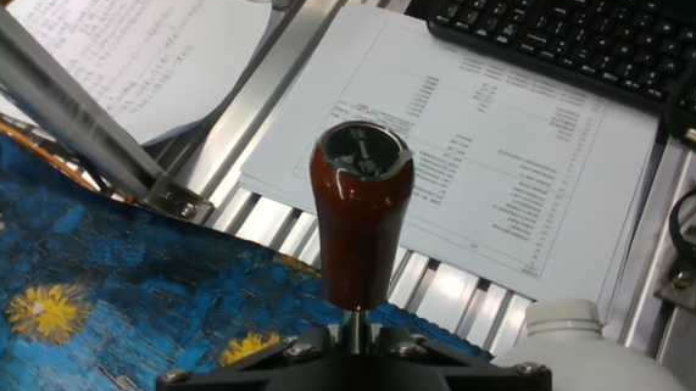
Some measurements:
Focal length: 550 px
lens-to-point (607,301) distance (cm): 38.8
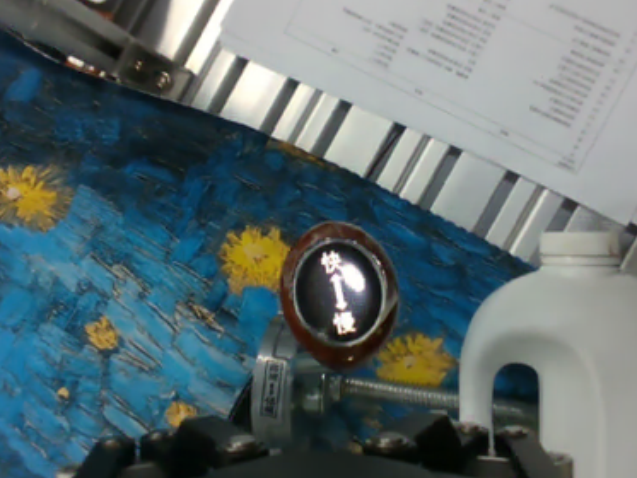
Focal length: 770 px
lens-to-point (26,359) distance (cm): 54.4
